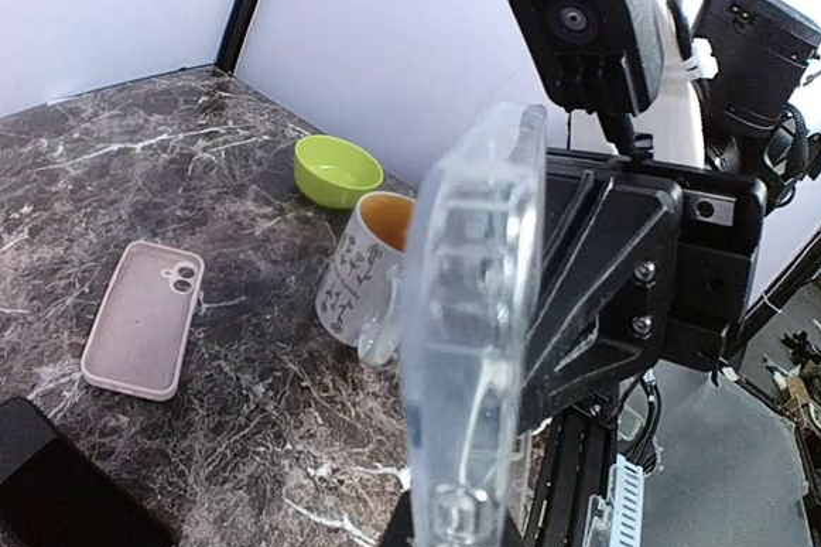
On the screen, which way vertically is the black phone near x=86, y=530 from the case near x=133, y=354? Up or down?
down
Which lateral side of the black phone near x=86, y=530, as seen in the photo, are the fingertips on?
right
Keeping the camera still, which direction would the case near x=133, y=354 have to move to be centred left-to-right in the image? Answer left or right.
right
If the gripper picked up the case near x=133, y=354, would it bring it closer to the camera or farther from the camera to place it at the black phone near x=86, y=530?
closer
